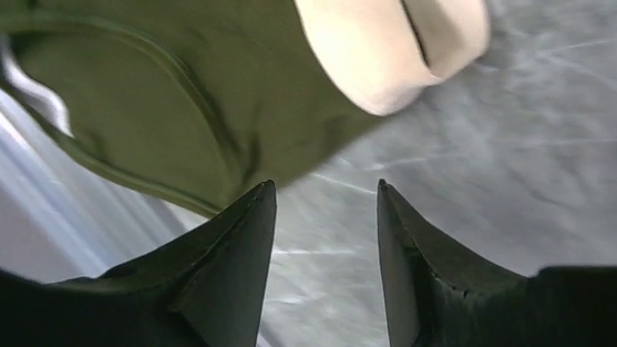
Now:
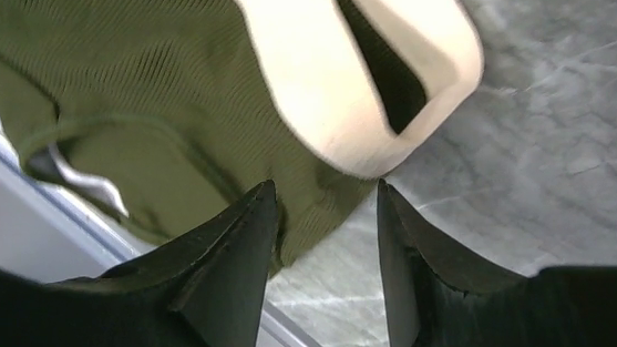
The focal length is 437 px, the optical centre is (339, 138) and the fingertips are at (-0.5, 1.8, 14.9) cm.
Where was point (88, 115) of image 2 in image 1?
[69, 13]
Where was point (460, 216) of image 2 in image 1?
[423, 177]
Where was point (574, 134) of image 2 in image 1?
[532, 115]
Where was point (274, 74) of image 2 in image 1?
[308, 5]
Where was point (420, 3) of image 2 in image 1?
out of view
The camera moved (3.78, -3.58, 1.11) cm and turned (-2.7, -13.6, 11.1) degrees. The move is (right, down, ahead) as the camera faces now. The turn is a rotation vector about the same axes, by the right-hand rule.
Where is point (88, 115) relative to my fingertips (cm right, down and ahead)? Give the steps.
In image 1: (69, 13)
Lens distortion: small
Corrected for the turn = (69, 13) rotated by (2.7, 13.6, -11.1) degrees = (175, 46)
Parallax in x = 175 − 88 = 87 px
Pixels from centre = 175 − 339 = -164 px
Depth = (focal length × move right − pixels from centre × move ahead) / parallax = (437 × 3.78 − (-164) × 1.11) / 87 = (1651.86 − (-182.04)) / 87 = 1833.9 / 87 = 21.1 cm
Right of the camera = (x − centre x) × depth / focal length = (88 − 339) × 21.1 / 437 = -12.1 cm
Down from the camera = (y − centre y) × depth / focal length = (115 − 138) × 21.1 / 437 = -1.1 cm
Offset = (right, down, depth) − fingertips = (-12.1, -1.1, 21.1) − (-0.5, 1.8, 14.9) = (-11.6, -2.9, 6.2) cm
Would the fingertips close on that exact spot? no
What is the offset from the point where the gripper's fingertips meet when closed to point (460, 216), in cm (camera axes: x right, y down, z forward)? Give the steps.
In image 1: (423, 177)
Lens distortion: small
Corrected for the turn = (423, 177) rotated by (2.7, 13.6, -11.1) degrees = (542, 130)
Parallax in y = 130 − 216 = -86 px
Pixels from centre = 130 − 138 = -8 px
Depth = (focal length × move down − pixels from centre × move ahead) / parallax = (437 × (-3.58) − (-8) × 1.11) / (-86) = (-1564.46 − (-8.88)) / (-86) = -1555.58 / (-86) = 18.1 cm
Right of the camera = (x − centre x) × depth / focal length = (460 − 339) × 18.1 / 437 = 5.0 cm
Down from the camera = (y − centre y) × depth / focal length = (216 − 138) × 18.1 / 437 = 3.2 cm
Offset = (right, down, depth) − fingertips = (5.0, 3.2, 18.1) − (-0.5, 1.8, 14.9) = (5.5, 1.4, 3.2) cm
Would the fingertips close on that exact spot? no
